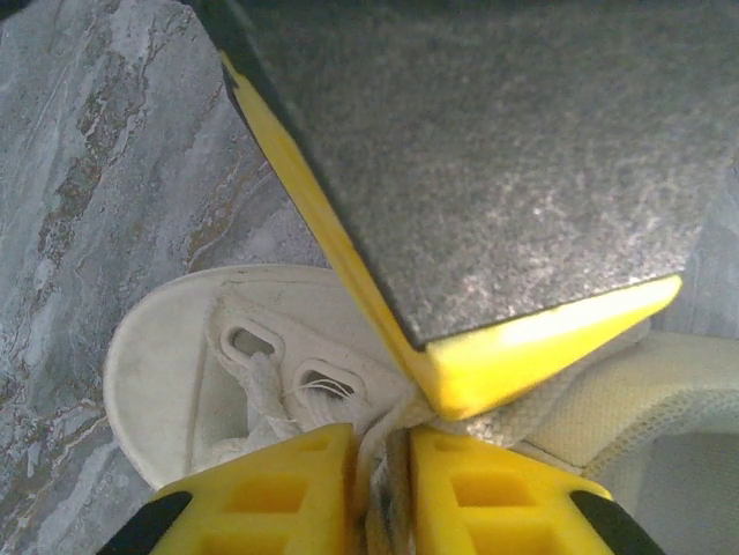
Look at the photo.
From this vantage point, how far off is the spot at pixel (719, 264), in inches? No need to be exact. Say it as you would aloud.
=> six inches
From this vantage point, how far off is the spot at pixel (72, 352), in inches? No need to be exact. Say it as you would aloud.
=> nine inches
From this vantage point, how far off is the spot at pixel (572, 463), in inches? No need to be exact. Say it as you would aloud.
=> three inches
